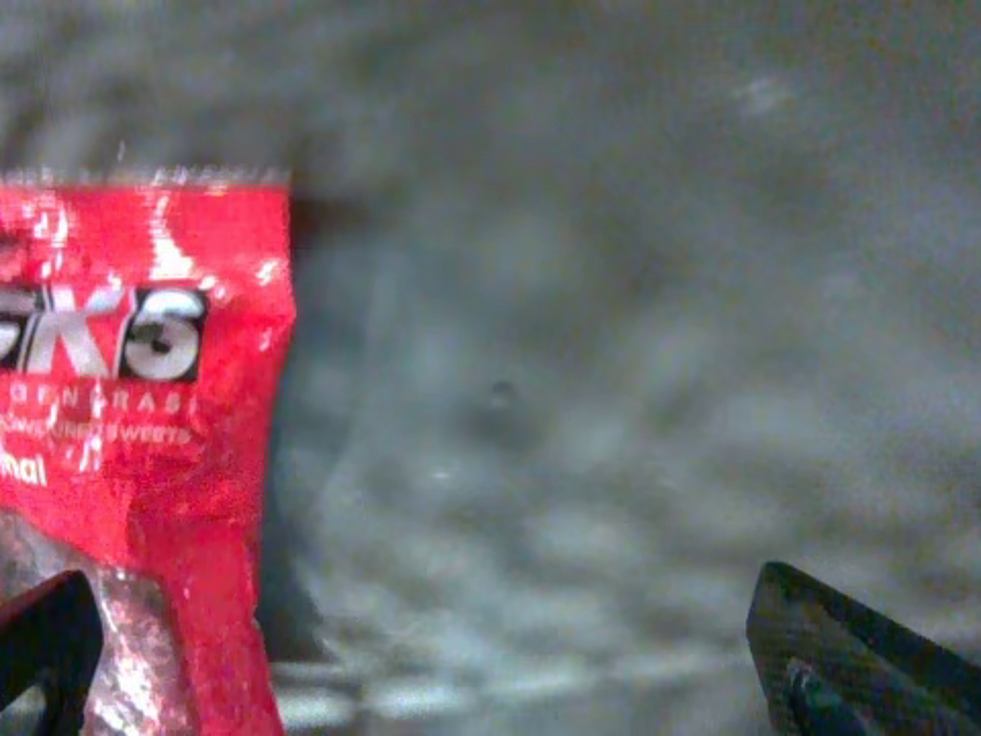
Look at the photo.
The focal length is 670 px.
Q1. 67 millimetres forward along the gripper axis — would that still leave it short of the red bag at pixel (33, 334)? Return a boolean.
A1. false

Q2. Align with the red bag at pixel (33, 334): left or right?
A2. left

